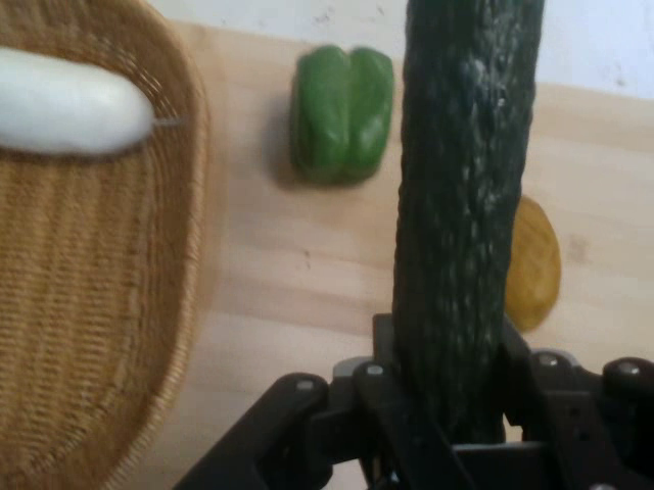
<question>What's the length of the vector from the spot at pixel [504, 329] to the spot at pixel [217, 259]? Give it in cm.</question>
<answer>27.2 cm.</answer>
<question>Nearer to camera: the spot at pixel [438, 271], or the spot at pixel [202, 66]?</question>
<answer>The spot at pixel [438, 271].</answer>
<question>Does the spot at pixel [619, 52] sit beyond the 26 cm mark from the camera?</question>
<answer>Yep.</answer>
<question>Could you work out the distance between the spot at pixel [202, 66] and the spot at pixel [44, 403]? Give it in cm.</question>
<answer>24.8 cm.</answer>
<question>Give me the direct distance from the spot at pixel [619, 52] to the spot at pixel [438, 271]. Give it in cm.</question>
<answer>41.2 cm.</answer>
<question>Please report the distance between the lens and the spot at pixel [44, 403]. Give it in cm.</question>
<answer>36.2 cm.</answer>
